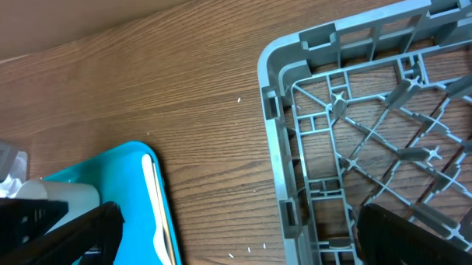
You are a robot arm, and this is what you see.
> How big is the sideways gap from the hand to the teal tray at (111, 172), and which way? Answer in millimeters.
From here, 205 millimeters left.
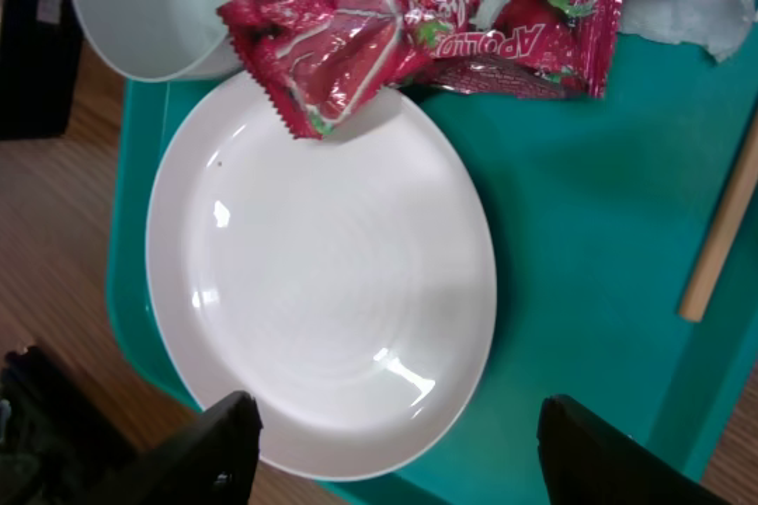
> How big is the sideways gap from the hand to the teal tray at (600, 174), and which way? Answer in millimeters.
From here, 73 millimeters right.
